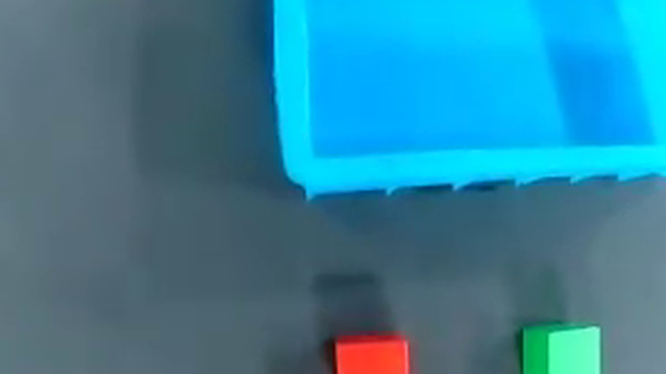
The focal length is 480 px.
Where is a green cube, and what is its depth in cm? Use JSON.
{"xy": [560, 354], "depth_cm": 19.5}
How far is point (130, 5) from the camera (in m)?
0.239
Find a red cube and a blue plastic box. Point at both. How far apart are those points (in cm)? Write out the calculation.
Red cube: at (374, 366), depth ~ 19.5 cm
Blue plastic box: at (494, 17), depth ~ 23.4 cm
Difference in the image plane ~ 19.3 cm
Depth difference = 23.4 - 19.5 = 3.9 cm
Straight-line distance = sqrt(difference in the image plane**2 + depth difference**2) = sqrt(19.3**2 + 3.9**2) = 19.7 cm
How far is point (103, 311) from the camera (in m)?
0.223
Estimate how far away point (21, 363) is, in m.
0.216
